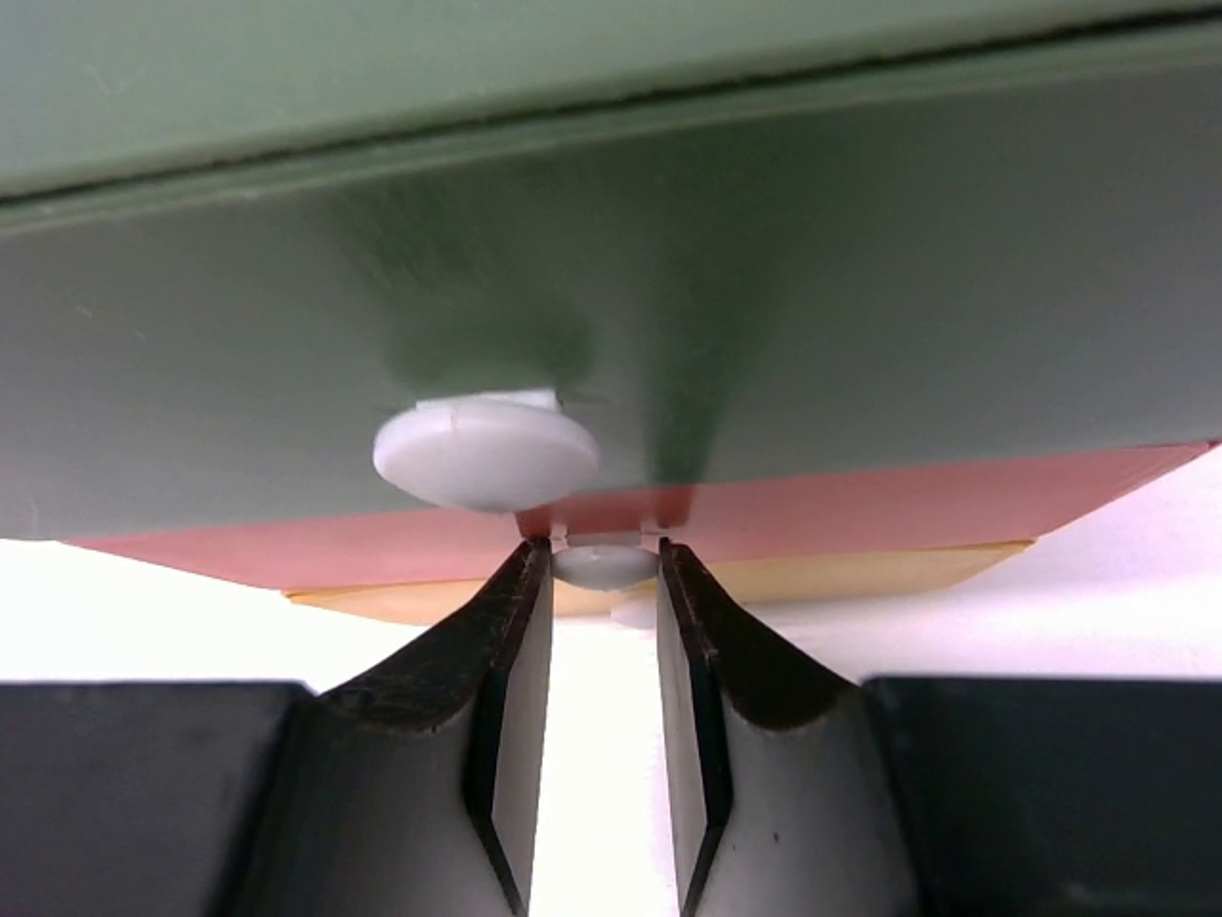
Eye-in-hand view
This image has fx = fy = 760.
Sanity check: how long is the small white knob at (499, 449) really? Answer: Approx. 2.0 centimetres
